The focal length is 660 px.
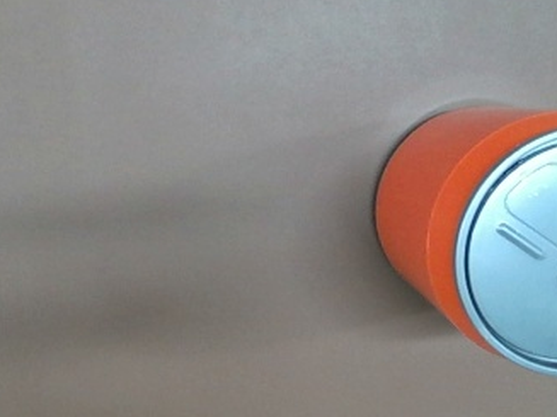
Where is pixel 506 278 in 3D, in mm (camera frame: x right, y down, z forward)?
(145, 45, 435)

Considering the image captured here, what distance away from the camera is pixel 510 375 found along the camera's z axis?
2.180ft

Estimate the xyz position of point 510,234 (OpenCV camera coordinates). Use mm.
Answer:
(145, 17, 430)

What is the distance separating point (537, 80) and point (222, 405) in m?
0.426

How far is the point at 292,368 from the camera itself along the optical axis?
2.138 feet

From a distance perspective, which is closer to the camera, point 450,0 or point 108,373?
point 450,0

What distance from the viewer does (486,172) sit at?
0.430 meters

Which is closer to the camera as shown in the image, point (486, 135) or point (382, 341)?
point (486, 135)

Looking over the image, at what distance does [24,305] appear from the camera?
2.052ft

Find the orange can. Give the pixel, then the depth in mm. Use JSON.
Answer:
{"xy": [545, 254], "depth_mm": 433}

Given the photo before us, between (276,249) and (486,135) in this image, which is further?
(276,249)

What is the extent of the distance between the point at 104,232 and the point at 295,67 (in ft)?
0.769

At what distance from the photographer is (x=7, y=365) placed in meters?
0.635

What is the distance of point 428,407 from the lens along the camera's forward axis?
2.185ft

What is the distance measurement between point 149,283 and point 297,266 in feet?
0.471

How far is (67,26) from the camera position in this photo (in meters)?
0.581

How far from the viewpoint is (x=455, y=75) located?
60.9 centimetres

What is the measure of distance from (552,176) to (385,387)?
31.3 cm
